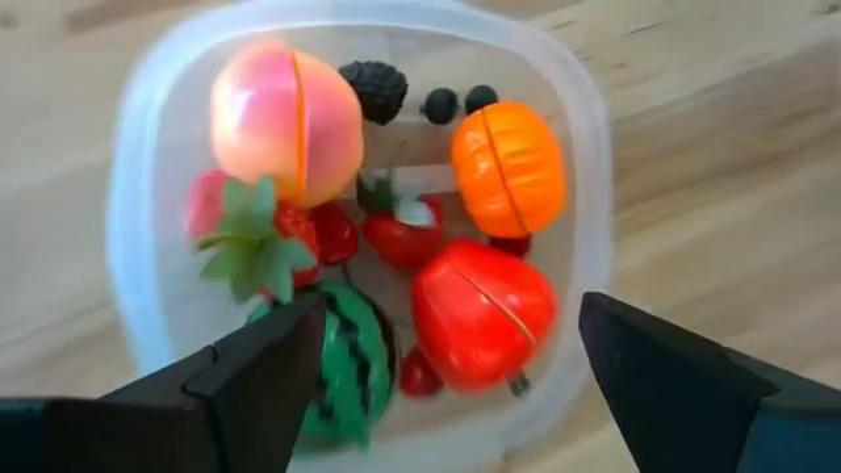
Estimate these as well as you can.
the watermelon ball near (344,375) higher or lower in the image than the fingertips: lower
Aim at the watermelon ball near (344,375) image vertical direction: down
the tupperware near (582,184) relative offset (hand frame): 0.068 m to the right, 0.009 m up, 0.112 m forward
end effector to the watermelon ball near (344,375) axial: 0.012 m
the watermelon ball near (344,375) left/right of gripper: left
